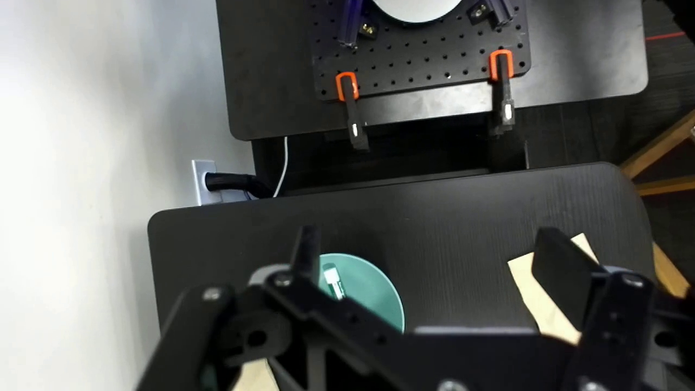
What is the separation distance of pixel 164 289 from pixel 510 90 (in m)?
0.565

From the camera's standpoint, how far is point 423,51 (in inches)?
21.73

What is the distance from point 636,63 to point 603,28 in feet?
0.208

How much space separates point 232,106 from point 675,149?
139.2 cm

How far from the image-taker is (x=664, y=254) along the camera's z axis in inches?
50.97

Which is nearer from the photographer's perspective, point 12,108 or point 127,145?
point 12,108

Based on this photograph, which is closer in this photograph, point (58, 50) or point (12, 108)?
point (12, 108)

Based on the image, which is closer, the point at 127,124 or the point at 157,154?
the point at 127,124

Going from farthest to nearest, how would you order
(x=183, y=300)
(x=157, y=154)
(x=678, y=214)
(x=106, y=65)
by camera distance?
(x=678, y=214)
(x=157, y=154)
(x=106, y=65)
(x=183, y=300)

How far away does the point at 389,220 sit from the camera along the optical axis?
555 millimetres

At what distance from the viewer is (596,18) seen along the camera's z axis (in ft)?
1.737

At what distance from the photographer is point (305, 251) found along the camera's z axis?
5.25 inches

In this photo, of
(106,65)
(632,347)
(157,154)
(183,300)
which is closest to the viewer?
(632,347)

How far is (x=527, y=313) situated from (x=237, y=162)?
101.7 cm

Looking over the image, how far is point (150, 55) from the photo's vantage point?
0.904m

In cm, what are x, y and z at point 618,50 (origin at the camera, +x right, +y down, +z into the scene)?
(35.4, -19.5, 52.9)

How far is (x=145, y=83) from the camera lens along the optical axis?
873mm

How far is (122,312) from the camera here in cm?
72.3

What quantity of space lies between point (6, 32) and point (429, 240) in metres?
0.677

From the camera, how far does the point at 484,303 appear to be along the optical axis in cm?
54.7

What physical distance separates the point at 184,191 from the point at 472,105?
28.53 inches

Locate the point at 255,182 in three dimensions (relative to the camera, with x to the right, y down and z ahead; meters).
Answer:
(-0.286, -0.044, 1.190)

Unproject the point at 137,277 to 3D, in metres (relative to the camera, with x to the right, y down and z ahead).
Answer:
(-0.414, 0.155, 0.773)
